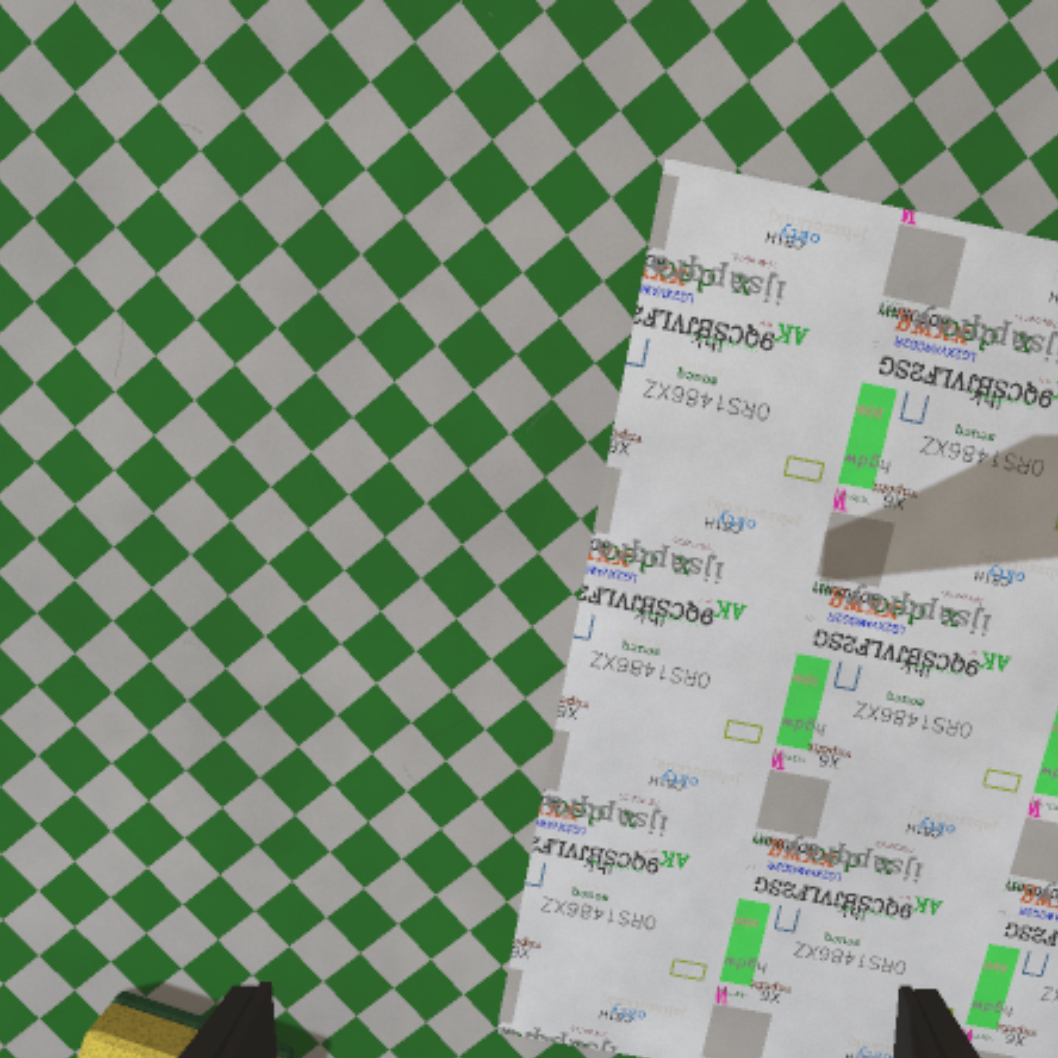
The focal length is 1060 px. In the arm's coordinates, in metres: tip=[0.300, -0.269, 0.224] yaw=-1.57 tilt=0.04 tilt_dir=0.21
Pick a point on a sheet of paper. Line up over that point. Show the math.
Sheet of paper: at (892, 635)
Spot straight below the gripper: (610, 674)
Gap right in the picture ≈ 0.092 m
Gap up in the picture ≈ 0.015 m
Picture right, in the arm's axes = (cos(yaw), sin(yaw)) = (cos(-1.57), sin(-1.57)) = (0.001, -1.000)
Picture up, in the arm's axes = (-sin(yaw), cos(yaw)) = (1.000, 0.001)
Move = gap right · picture right + gap up · picture up = 0.092 · (0.001, -1.000) + 0.015 · (1.000, 0.001) = (0.015, -0.092) m
Goal = tip + move = (0.300, -0.269) + (0.015, -0.092) = (0.315, -0.361) m
Distance to move = √(0.015² + (-0.092)²) = 0.093 m
Lined up before moving (within 0.02 m)? 0.093 ≥ 0.02, so no
